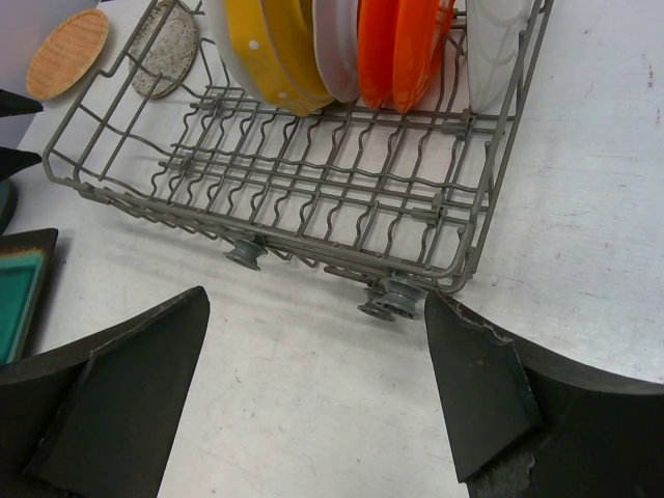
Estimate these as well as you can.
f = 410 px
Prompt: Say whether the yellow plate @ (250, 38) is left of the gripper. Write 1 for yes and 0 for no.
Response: 1

